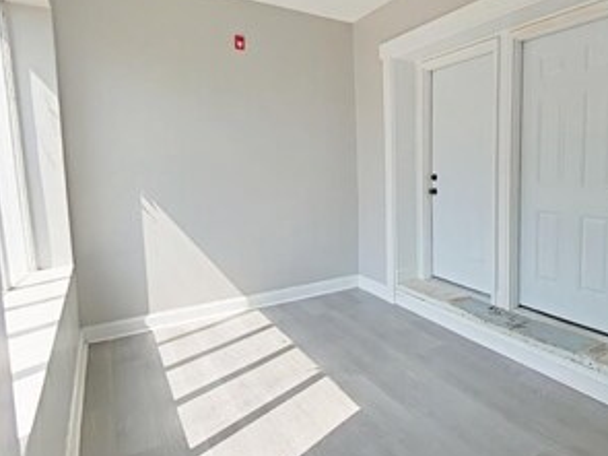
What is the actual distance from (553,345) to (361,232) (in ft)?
7.64

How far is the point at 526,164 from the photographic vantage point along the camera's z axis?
2779mm

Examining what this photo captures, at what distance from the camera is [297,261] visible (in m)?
4.29

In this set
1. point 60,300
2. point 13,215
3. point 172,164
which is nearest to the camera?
point 60,300

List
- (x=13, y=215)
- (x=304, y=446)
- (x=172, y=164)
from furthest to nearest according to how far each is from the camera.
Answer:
(x=172, y=164), (x=13, y=215), (x=304, y=446)

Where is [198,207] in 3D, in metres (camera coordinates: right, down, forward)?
(-0.68, -0.18, 3.93)

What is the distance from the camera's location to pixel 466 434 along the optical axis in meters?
2.01

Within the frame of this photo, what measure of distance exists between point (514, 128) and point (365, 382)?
72.5 inches

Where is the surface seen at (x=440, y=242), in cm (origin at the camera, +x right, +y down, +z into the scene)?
(123, 12, 381)

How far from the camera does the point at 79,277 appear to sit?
3740 mm

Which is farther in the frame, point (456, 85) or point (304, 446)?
point (456, 85)

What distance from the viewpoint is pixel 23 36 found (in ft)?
10.3

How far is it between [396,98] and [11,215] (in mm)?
2552

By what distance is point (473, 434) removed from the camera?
2.01 metres

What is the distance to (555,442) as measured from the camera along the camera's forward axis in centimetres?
183

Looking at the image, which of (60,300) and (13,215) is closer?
(60,300)

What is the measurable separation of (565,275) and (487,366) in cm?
77

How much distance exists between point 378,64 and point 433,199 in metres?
1.25

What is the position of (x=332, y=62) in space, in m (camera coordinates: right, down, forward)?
(0.34, -1.49, 4.14)

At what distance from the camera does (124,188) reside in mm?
3753

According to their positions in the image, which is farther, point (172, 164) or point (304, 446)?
point (172, 164)

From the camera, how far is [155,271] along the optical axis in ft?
12.8

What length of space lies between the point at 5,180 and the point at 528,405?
9.79 ft
